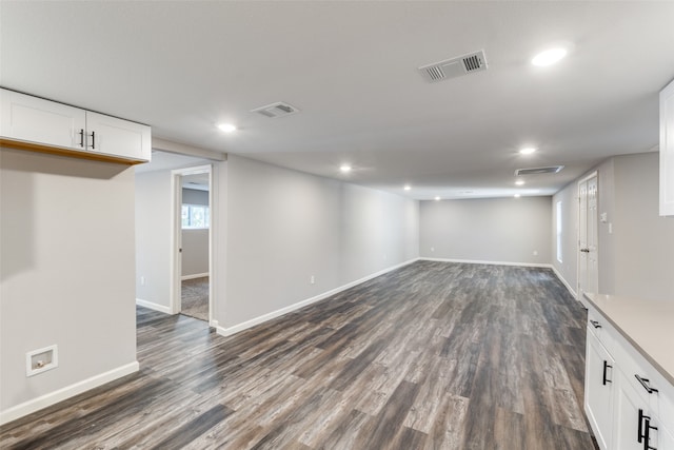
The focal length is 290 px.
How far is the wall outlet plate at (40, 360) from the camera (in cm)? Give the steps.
Edges: (26, 365), (57, 355)
Physical span ≈ 26.2 cm
Apparent span = √((57 - 26)² + (365 - 355)²) = 33 px
Depth = focal length · physical span / apparent span = 290 · 26.2 / 33 = 230.2 cm
